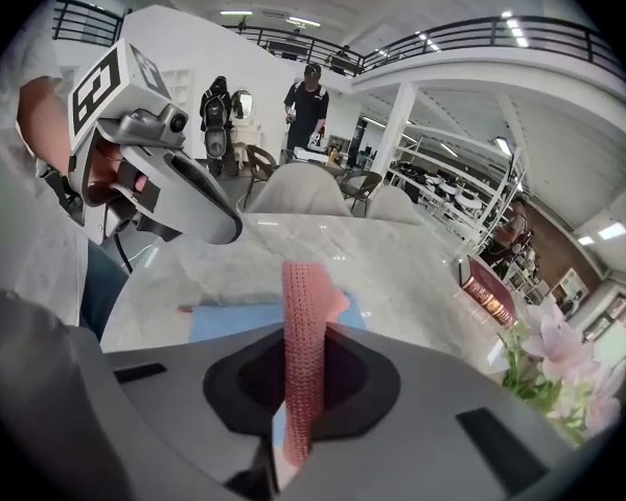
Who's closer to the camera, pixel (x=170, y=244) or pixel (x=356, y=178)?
Pixel (x=170, y=244)
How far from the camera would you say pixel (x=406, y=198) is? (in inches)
30.2 inches
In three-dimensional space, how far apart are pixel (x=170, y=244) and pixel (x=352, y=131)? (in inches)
217.6 inches
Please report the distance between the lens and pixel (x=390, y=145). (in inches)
91.9 inches
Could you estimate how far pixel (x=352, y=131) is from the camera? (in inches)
160.4 inches
